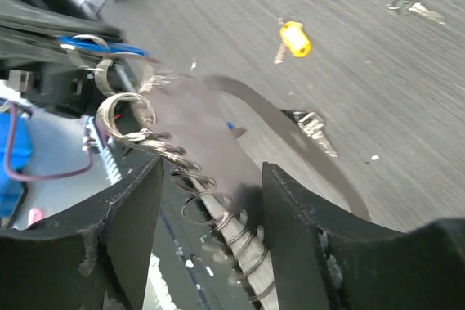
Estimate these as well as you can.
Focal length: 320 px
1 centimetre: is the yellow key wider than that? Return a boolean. true
